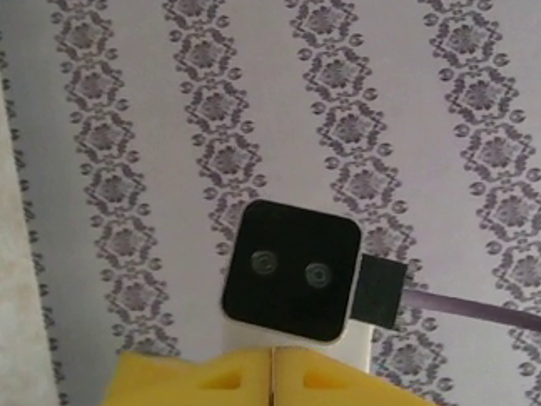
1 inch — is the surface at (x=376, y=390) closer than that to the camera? nope
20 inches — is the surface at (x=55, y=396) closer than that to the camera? nope
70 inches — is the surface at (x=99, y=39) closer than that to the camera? yep
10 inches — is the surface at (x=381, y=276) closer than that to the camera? yep
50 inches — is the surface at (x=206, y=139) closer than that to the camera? yep
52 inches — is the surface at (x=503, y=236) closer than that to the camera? yep
